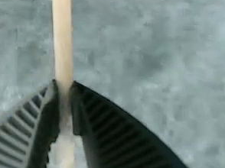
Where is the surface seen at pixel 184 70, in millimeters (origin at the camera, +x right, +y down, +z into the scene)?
(32, -6, 158)

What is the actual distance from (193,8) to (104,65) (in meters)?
0.045

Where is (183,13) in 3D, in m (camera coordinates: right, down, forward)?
(0.029, -0.029, 0.143)

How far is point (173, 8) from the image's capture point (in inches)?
5.57

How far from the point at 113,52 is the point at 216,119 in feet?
0.205

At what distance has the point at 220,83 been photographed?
0.162 meters

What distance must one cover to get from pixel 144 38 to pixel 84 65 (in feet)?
0.097

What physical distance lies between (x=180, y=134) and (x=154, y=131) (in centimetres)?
1.3

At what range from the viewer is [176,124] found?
175 mm

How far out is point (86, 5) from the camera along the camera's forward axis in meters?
0.140

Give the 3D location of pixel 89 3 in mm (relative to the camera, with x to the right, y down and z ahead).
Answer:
(-10, -33, 139)

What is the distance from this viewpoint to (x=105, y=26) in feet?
0.476

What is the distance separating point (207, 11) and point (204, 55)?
21 millimetres

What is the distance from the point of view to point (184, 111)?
0.170 m

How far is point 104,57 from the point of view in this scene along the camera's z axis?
0.503ft

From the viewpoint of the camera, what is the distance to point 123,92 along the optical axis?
163 mm

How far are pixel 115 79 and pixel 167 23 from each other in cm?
3.5

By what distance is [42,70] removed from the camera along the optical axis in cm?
15.6
